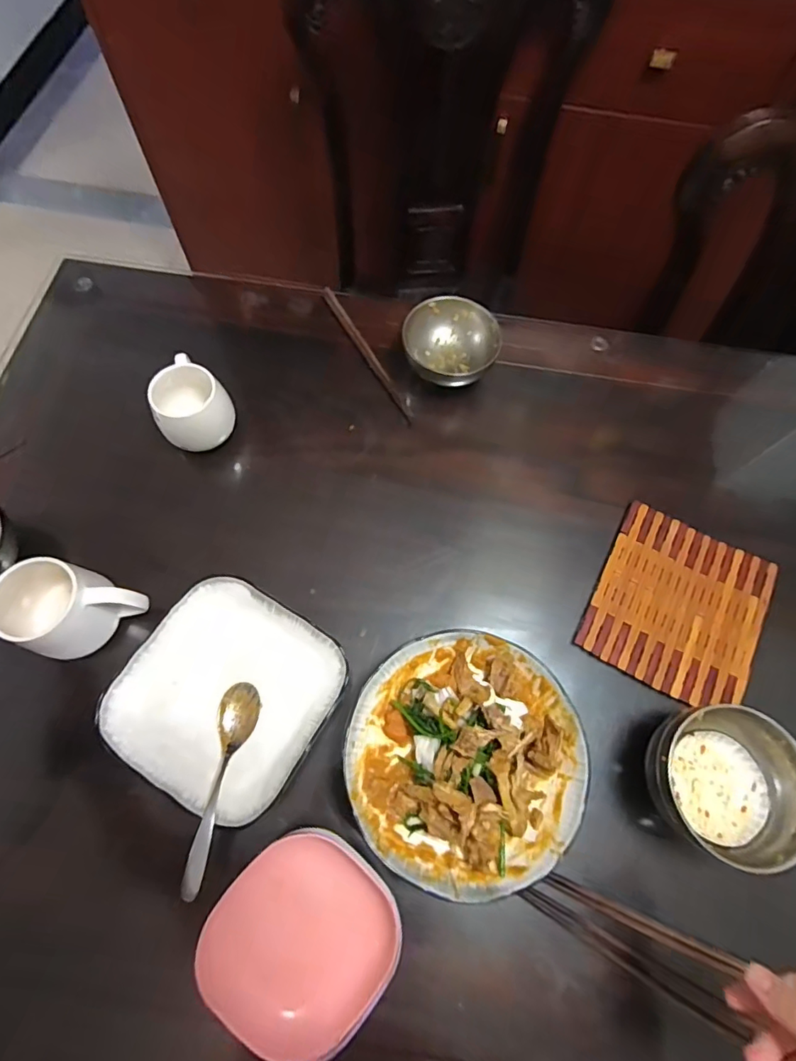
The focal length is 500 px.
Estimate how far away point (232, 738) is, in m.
0.461
